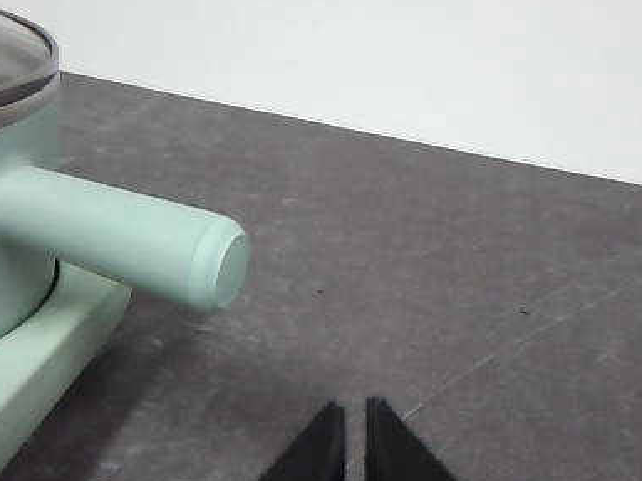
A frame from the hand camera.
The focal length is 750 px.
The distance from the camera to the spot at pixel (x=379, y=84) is 28.6 in.
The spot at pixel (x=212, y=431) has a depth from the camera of 13.1 in.
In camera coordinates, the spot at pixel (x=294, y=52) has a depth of 28.7 in.
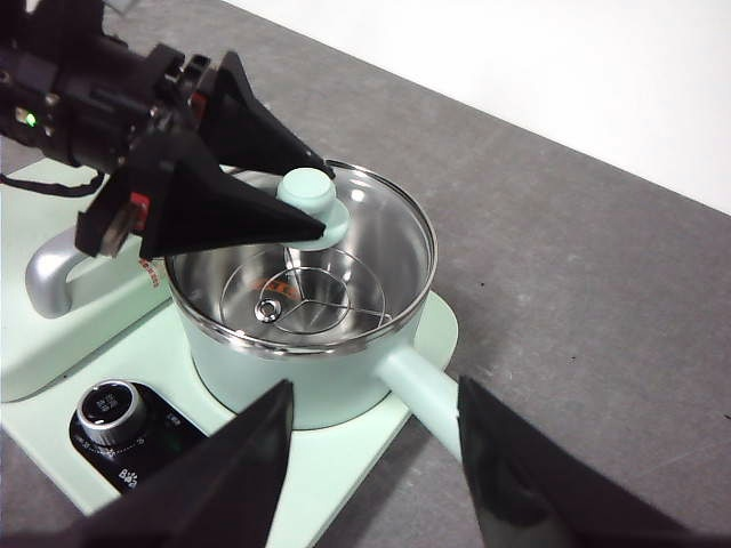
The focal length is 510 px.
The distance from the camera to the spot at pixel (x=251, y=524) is 3.7 in.
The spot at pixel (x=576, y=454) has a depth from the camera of 15.3 in.
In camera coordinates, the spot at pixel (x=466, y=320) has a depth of 18.3 in.
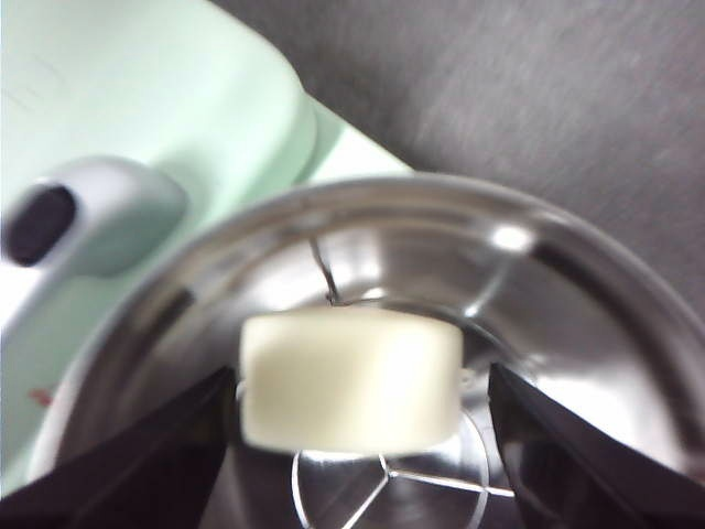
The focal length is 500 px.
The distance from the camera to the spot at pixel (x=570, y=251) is 4.2 in.
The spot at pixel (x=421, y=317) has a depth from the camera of 4.9 in.
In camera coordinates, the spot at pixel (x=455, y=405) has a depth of 5.0 in.
